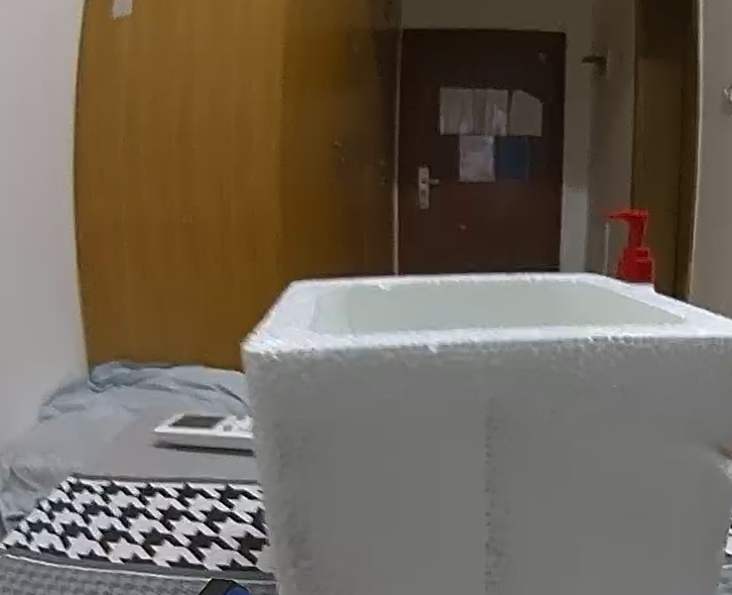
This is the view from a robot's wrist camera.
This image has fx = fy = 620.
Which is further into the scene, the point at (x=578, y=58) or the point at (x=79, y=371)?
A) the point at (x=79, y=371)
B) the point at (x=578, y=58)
B
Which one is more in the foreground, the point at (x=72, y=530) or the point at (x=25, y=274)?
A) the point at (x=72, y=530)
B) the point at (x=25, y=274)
A
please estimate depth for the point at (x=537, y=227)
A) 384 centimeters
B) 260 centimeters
A
